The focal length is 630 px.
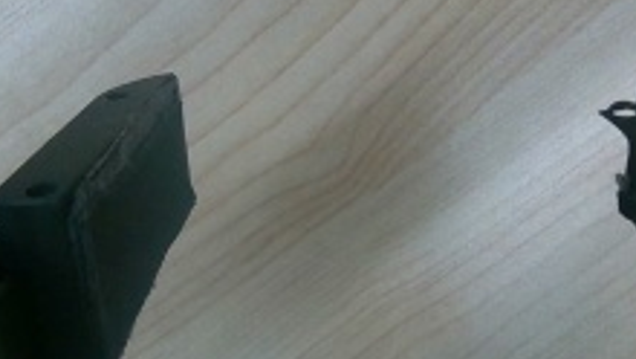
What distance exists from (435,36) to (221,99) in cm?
5.8

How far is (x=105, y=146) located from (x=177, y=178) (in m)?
0.023

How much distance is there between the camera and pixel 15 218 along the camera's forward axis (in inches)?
2.87

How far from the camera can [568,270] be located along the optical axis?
16.4 cm

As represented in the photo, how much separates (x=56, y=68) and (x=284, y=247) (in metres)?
0.073

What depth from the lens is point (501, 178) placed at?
16.2 centimetres

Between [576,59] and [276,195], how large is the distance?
0.286 feet

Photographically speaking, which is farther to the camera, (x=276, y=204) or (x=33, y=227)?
(x=276, y=204)

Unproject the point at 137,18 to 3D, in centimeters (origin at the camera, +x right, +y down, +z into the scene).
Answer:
(-4.6, -4.1, 16.1)

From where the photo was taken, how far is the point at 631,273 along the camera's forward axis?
164 mm

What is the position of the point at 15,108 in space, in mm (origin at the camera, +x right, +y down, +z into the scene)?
(-76, -18, 163)

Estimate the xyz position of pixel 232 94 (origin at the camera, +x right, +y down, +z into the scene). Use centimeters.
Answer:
(-2.2, -2.2, 16.2)

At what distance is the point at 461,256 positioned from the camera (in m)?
0.164

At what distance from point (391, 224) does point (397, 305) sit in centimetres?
2.1

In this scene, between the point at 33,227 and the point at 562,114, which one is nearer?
the point at 33,227

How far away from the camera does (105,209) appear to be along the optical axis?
8.0cm

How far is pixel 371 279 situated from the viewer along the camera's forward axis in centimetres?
16.4

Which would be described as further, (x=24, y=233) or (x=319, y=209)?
(x=319, y=209)

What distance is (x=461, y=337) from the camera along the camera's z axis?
0.541 feet

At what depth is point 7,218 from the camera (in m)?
0.073
